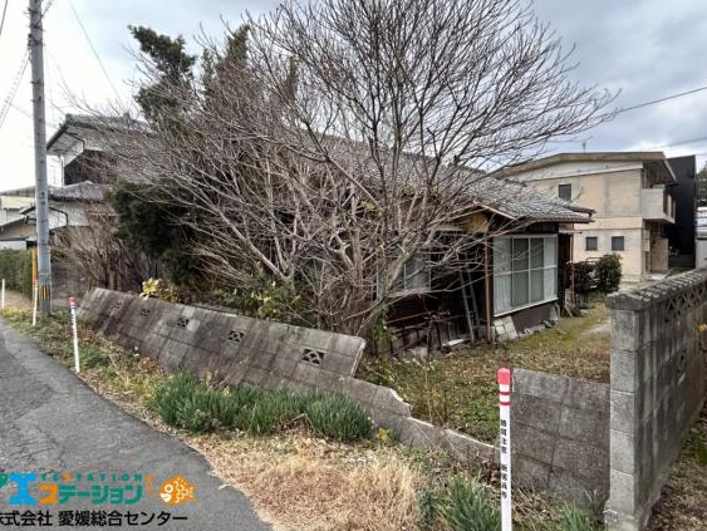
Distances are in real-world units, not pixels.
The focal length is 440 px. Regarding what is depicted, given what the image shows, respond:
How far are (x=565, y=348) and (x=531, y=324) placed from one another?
1797mm

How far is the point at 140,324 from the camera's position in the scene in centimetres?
758

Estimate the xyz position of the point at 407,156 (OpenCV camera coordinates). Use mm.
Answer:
(636, -1294, 5184)

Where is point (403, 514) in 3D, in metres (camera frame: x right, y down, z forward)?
(0.32, 1.58, 2.81)

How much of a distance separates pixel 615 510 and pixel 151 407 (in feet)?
14.2

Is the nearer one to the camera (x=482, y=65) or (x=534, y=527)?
(x=534, y=527)

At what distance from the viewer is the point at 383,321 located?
641 cm

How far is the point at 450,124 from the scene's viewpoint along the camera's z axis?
463 centimetres

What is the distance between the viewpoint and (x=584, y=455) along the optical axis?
2.99m

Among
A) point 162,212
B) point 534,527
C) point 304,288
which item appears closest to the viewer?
point 534,527

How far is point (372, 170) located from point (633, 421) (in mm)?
3808

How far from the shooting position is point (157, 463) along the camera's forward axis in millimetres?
3621

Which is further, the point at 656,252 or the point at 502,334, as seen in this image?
the point at 656,252

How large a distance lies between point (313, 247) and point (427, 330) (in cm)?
359

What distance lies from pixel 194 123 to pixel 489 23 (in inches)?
163

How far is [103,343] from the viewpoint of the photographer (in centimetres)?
772

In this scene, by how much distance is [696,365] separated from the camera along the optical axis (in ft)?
14.2

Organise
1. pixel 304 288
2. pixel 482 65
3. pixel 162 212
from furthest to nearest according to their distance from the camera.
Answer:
pixel 162 212 > pixel 304 288 > pixel 482 65

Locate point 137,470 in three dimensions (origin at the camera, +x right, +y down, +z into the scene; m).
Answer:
(-1.74, 1.65, 3.52)

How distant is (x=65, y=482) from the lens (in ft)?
10.9

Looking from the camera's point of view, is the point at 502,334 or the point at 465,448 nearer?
the point at 465,448

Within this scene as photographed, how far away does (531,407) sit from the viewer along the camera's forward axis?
3.28 meters

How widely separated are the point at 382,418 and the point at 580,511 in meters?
1.80
